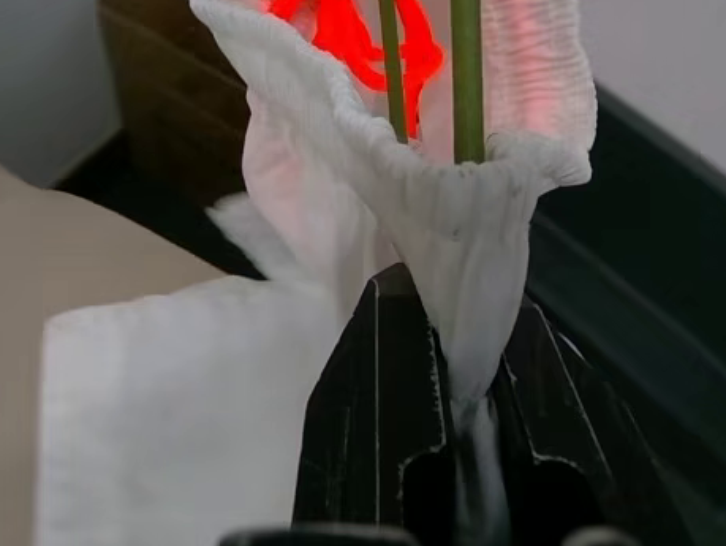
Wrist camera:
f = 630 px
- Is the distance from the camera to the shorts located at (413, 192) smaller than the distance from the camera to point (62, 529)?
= Yes.
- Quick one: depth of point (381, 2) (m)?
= 0.120
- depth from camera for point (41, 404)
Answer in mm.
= 315
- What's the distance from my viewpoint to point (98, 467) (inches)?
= 11.9
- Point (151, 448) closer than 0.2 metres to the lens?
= No.
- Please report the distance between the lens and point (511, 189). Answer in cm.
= 6.3
